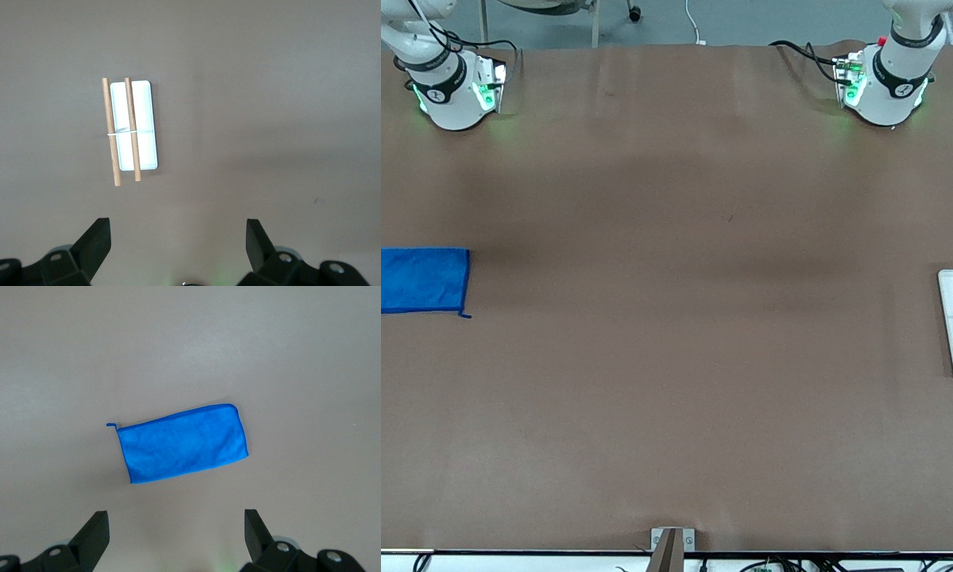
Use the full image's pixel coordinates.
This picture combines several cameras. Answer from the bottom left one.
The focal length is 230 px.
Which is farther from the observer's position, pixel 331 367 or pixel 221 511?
pixel 221 511

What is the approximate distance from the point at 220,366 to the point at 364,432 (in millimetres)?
387

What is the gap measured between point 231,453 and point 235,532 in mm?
222

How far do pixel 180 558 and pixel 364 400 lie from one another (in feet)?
2.007

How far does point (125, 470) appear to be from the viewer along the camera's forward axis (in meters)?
0.568

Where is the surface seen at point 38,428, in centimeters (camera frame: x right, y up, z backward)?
(-36.3, 0.4, -53.9)

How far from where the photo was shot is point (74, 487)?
1.884ft

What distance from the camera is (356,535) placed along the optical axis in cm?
61.6

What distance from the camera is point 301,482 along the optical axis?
1.905 ft

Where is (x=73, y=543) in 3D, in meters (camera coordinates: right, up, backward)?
(-0.060, -0.057, -0.115)

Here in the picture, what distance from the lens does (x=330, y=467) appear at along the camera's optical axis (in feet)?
1.879

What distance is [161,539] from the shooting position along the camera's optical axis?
61.2cm

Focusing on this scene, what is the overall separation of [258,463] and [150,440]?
270 millimetres

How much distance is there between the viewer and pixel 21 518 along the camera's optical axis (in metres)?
0.590

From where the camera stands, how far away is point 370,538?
619 mm

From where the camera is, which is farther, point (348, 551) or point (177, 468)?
point (348, 551)

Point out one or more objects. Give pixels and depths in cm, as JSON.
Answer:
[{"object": "towel", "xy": [182, 442], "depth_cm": 55.2}]

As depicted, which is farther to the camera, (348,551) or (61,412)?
(348,551)
